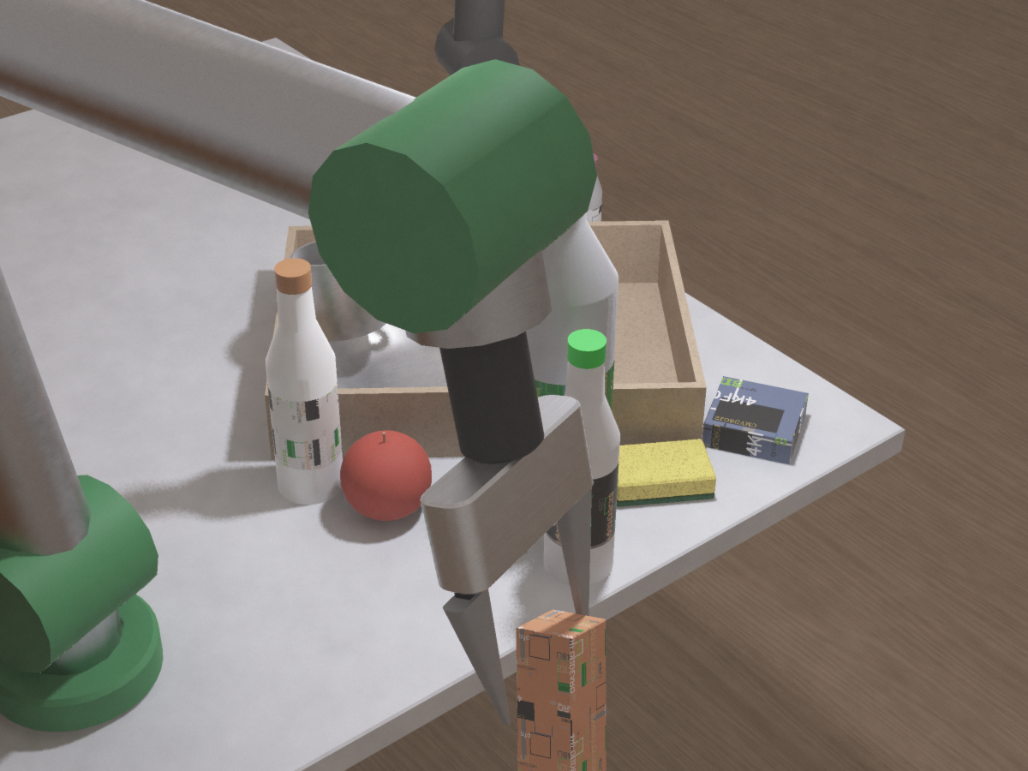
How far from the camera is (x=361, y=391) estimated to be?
147.9 cm

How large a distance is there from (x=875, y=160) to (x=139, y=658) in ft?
8.23

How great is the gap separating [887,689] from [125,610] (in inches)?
48.97

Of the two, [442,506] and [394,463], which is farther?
[394,463]

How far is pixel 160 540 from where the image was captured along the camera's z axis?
4.680 ft

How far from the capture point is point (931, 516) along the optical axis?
8.229ft

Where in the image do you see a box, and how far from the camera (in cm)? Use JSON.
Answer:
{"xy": [755, 420], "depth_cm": 152.6}

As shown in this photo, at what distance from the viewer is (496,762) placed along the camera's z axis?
2109 mm

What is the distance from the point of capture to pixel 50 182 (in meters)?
1.94

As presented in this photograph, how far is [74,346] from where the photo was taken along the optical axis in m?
1.67

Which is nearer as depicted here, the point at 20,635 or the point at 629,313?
the point at 20,635

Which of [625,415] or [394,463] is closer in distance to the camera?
[394,463]

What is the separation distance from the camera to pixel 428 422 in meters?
1.50

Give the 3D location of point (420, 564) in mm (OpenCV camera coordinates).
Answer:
(-81, 153, 1404)

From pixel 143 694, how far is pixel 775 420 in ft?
2.05

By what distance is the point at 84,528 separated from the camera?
3.960 ft

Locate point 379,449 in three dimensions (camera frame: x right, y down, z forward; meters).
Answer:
(-0.116, 0.055, 1.413)

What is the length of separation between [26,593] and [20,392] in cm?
14.5

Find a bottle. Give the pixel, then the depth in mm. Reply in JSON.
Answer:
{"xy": [302, 393], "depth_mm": 1395}
